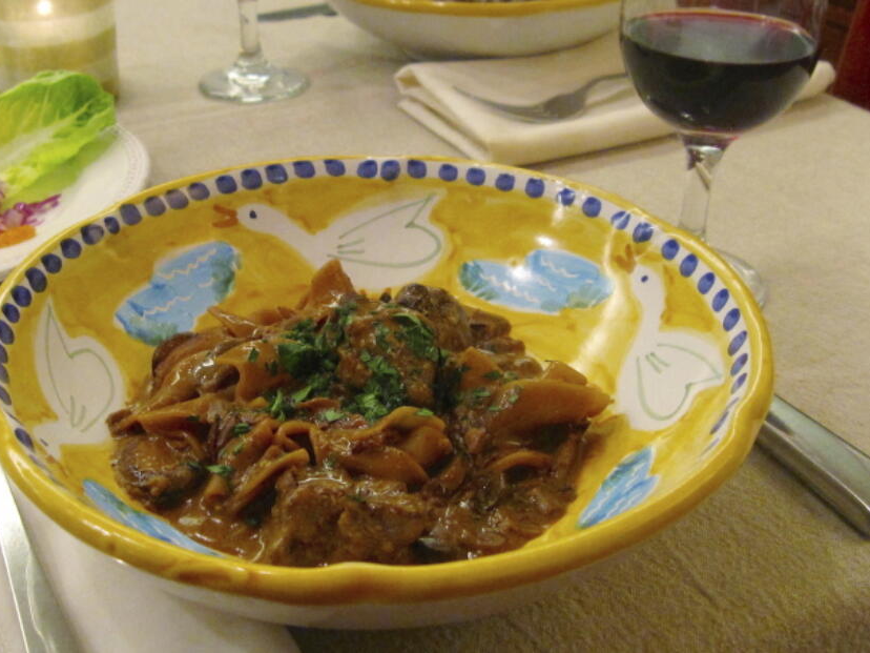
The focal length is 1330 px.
| the folded napkin at (537,87) behind the beef chunk at (345,523) (depth) | 279 millimeters |
| less depth (the silver fork at (549,104) vs the wine glass at (721,38)) | the wine glass |
| spatial distance the folded napkin at (537,87) to the wine glass at (721,38) | 165 millimeters |
| the surface at (789,310) camera distance | 474 millimeters |
